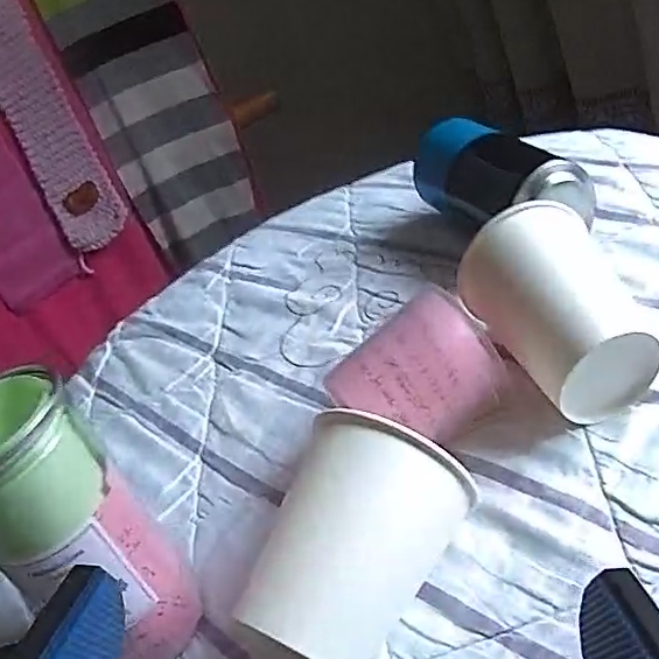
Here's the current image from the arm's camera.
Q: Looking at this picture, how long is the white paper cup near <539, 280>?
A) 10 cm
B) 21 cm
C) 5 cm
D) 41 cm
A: A
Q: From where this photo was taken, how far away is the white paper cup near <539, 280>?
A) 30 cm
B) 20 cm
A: A
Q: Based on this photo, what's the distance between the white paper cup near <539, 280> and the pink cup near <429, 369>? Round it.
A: 6 cm
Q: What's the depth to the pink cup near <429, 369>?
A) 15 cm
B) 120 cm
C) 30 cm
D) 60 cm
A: C
